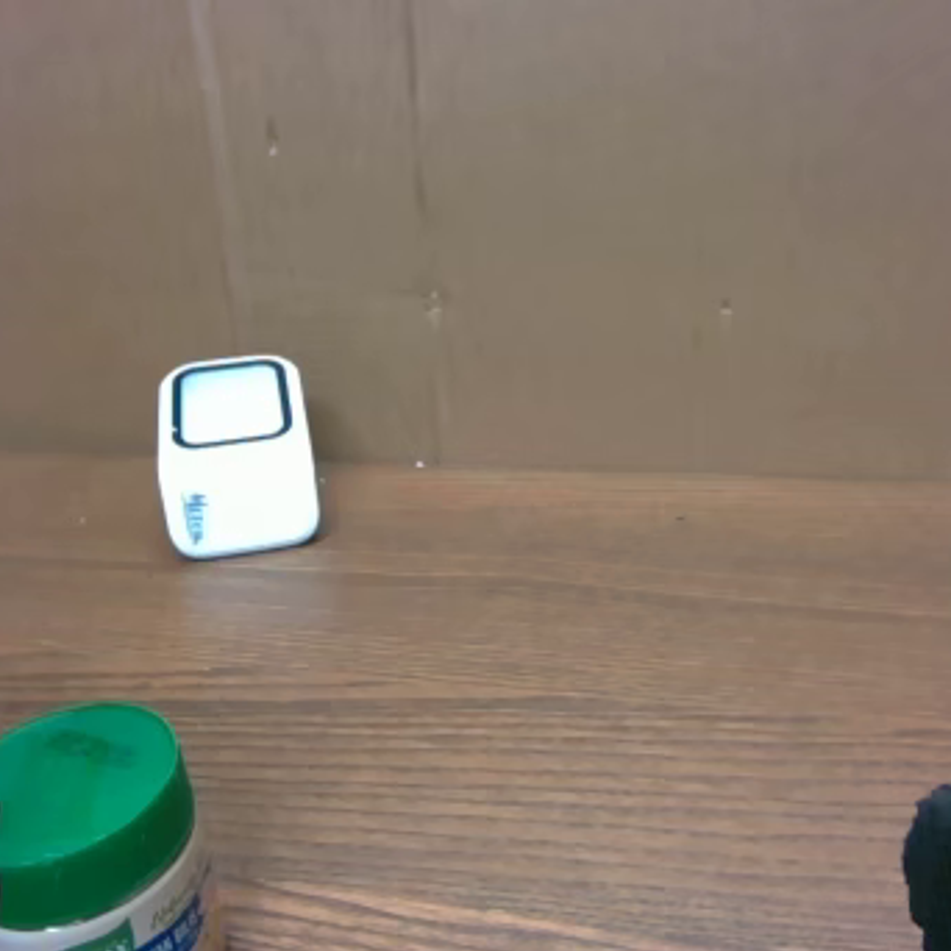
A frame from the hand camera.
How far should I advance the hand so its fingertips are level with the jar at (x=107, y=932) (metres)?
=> 0.098 metres
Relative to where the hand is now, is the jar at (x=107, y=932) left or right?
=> left
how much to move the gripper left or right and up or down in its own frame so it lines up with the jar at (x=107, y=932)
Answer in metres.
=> left by 0.101 metres / down by 0.136 metres
